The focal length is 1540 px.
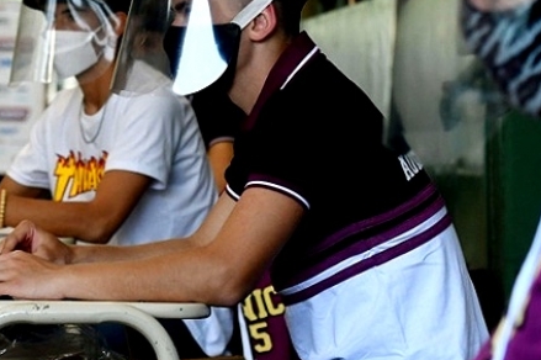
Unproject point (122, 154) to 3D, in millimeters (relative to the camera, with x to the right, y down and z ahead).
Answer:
(-379, -65, 3957)

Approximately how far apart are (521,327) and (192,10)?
1.82 meters

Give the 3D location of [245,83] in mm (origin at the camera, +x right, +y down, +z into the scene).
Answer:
(-49, -193, 3080)

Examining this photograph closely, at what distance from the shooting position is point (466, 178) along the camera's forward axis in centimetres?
566

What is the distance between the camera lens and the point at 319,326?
2.73m

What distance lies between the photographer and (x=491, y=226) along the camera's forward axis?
17.8 ft

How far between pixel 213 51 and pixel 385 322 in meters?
0.75

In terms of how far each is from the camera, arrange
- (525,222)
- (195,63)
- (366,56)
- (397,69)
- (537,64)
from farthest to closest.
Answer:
(366,56)
(525,222)
(195,63)
(397,69)
(537,64)

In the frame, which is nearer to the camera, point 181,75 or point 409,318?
point 409,318

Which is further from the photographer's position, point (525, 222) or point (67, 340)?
point (525, 222)

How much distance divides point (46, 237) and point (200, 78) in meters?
0.47

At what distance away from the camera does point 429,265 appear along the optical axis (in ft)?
8.88

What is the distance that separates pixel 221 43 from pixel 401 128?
1246mm

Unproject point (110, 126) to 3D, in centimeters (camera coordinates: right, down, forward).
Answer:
(-43, -14, 411)

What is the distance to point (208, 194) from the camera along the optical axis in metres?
4.22

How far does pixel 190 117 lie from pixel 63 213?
47 cm

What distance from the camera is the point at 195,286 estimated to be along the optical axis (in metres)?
2.70

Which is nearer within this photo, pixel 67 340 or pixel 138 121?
pixel 67 340

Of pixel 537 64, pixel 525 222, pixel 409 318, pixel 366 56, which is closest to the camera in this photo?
pixel 537 64

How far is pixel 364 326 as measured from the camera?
2.66 meters

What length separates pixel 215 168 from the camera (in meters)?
5.34

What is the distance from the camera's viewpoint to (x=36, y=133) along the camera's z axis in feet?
15.3

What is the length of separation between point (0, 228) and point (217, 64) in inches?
52.9
